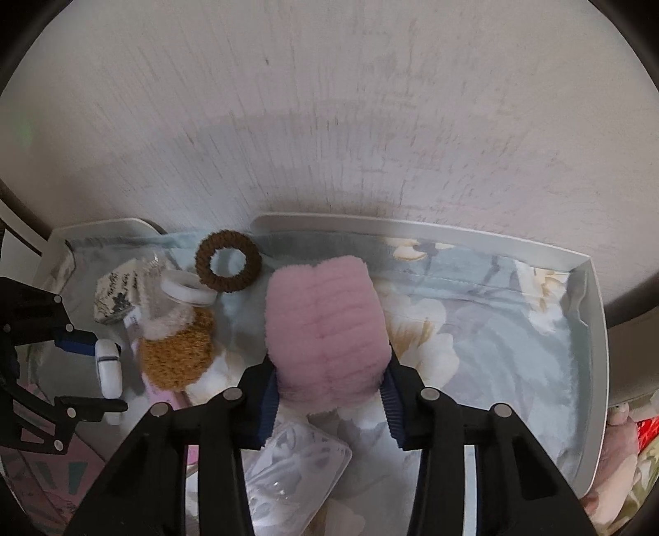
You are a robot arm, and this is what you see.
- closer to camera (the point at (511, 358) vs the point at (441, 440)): the point at (441, 440)
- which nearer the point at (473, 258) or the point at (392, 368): the point at (392, 368)
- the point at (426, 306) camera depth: 15.0 centimeters
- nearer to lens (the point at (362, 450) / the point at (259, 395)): the point at (259, 395)
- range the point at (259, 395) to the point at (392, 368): 5.0 centimeters
